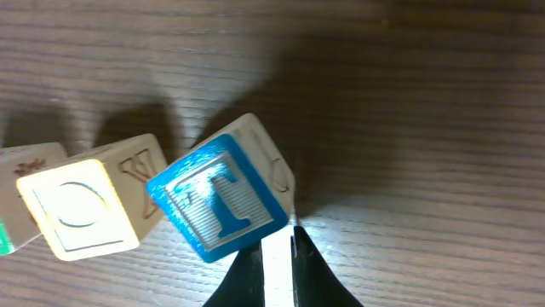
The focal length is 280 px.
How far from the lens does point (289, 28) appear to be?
8.8 centimetres

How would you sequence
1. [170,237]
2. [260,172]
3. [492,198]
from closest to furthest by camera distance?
[260,172] → [492,198] → [170,237]

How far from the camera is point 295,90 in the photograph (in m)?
0.093

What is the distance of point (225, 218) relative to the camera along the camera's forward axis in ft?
0.243

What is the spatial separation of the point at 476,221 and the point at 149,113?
0.412 ft

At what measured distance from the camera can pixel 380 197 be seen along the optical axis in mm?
101

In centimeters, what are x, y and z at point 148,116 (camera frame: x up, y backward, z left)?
(1.3, -10.2, 4.5)

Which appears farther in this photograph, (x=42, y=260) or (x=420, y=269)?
(x=42, y=260)

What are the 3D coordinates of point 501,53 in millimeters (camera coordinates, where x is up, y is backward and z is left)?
(30, -83, -70)

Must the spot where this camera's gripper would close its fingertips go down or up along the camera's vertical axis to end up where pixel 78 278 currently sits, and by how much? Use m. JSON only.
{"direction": "down", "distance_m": 0.025}

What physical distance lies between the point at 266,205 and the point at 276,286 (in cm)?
6.2

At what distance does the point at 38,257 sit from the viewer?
12.9 centimetres

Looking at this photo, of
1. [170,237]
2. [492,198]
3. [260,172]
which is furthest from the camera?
[170,237]

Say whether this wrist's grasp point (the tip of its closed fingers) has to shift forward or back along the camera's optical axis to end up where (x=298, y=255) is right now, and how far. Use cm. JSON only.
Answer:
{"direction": "back", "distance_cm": 1.9}

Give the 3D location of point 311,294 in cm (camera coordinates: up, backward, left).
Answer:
(-3.0, -5.9, -0.9)

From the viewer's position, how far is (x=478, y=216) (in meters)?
0.099

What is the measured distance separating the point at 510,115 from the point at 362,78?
0.160 ft

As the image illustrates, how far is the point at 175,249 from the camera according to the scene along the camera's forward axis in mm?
118

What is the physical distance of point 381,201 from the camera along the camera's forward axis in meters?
0.101

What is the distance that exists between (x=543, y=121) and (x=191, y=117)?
0.117 meters

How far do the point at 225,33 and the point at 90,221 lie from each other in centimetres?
7.2

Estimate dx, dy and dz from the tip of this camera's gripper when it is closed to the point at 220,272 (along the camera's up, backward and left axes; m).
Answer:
(-0.017, -0.024, 0.021)

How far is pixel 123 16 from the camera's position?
9.3 cm

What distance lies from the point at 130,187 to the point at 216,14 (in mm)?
61

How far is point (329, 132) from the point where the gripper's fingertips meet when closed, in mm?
47

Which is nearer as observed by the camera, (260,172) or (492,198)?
(260,172)

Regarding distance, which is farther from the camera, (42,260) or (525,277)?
(42,260)
